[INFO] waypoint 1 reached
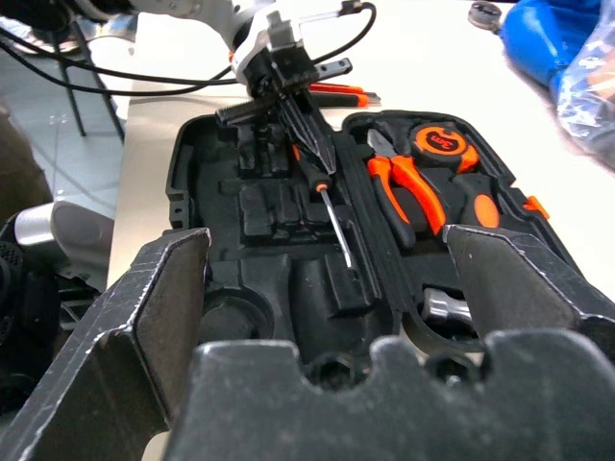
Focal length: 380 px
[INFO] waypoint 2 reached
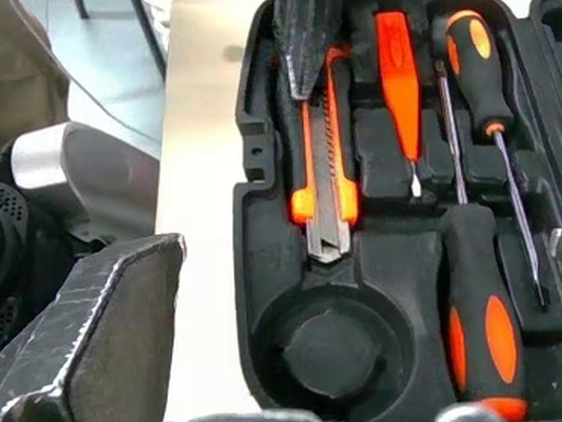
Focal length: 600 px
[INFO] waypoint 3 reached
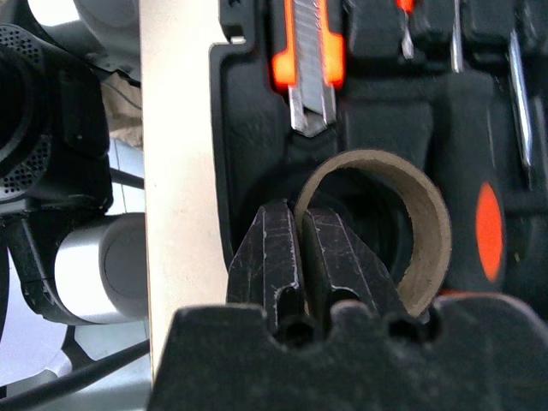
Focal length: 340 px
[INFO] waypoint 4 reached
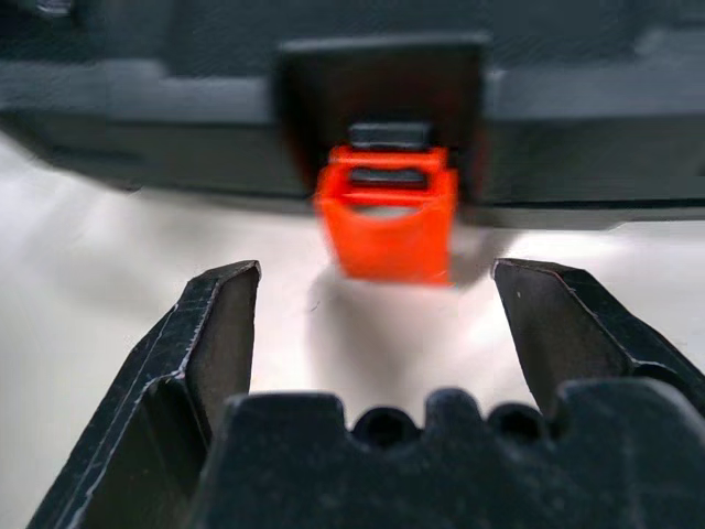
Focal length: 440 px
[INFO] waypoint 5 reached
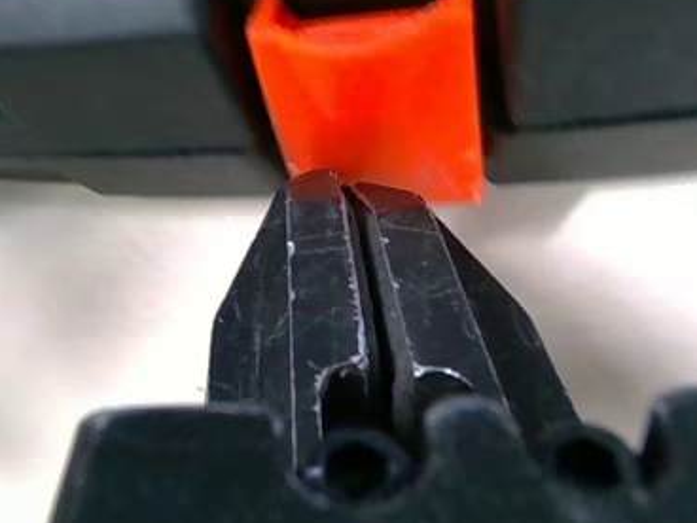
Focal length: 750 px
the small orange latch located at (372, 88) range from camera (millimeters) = 89
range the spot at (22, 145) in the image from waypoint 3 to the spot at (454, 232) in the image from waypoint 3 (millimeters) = 233
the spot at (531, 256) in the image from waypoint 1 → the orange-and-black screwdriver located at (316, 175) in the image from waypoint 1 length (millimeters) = 238
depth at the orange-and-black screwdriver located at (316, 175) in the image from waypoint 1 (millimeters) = 301
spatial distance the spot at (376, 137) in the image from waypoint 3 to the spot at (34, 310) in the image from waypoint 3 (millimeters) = 269
